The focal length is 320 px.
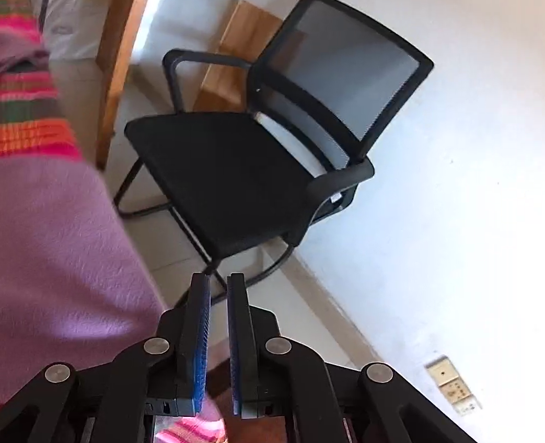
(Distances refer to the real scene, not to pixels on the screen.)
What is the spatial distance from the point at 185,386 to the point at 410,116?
3.010ft

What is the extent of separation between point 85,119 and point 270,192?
3.261ft

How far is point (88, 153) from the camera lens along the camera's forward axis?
1.108 metres

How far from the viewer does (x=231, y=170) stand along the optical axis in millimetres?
795

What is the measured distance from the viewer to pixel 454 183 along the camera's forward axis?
789 millimetres

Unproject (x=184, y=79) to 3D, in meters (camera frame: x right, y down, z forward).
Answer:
(-0.398, -0.664, 1.363)

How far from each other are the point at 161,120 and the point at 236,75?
43.4 cm

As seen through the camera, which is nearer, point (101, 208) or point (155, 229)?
point (101, 208)

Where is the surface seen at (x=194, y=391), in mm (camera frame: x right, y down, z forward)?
(-16, 40, 66)

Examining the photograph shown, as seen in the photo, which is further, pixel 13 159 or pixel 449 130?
pixel 449 130

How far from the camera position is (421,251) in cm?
89.8

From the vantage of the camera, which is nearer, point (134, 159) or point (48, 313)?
point (48, 313)

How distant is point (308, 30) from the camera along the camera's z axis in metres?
0.822

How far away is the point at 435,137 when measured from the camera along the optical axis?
0.791m

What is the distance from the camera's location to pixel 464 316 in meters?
0.839

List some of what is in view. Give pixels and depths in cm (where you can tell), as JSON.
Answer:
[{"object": "black office chair", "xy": [266, 159], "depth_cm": 90.9}, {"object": "white wall", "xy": [486, 48]}, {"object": "purple hem", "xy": [57, 299], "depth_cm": 11.0}]

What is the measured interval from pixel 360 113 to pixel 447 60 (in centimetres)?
29.6

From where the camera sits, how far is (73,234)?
13.5 centimetres
